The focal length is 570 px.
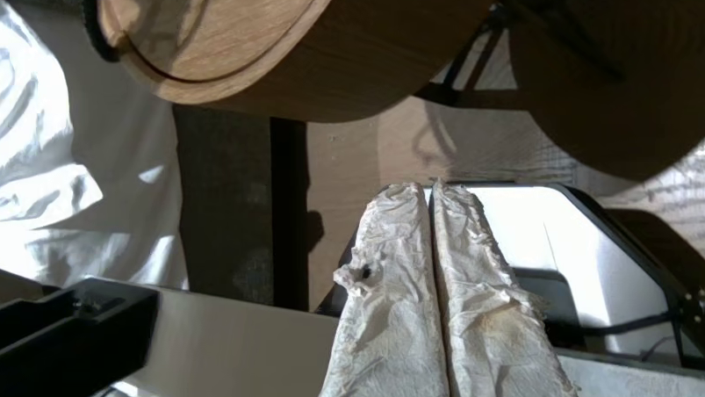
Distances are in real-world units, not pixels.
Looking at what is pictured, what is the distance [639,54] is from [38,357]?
0.790 m

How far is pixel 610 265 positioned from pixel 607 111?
0.316 meters

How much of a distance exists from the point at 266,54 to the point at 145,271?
0.619 m

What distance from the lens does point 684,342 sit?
54.0 cm

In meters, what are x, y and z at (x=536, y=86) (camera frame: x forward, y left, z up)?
(0.871, -0.283, 0.171)

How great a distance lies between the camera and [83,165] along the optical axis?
0.843 meters

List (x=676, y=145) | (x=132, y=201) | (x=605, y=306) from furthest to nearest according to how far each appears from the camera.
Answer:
1. (x=132, y=201)
2. (x=676, y=145)
3. (x=605, y=306)

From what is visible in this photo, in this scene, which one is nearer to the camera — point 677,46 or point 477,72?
point 677,46

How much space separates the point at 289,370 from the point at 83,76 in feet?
2.193

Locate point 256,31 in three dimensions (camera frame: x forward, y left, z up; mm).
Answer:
(401, 65, 114)

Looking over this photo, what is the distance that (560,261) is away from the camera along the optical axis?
597 mm

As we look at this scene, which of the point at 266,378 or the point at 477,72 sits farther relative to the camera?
the point at 477,72

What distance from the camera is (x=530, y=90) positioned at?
2.877 ft

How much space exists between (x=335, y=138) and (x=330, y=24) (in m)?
0.774

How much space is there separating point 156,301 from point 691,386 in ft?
1.085

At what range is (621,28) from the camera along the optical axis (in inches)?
31.16

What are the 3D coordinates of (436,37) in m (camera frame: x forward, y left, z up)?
(0.439, -0.065, 0.122)

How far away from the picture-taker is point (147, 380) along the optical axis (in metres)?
0.312

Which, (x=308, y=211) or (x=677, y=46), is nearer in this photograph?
(x=677, y=46)

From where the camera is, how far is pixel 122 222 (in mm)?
881

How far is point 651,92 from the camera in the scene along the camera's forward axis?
2.504ft

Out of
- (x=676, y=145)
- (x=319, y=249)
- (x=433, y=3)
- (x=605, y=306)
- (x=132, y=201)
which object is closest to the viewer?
(x=433, y=3)

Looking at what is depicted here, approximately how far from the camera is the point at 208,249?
1007 millimetres
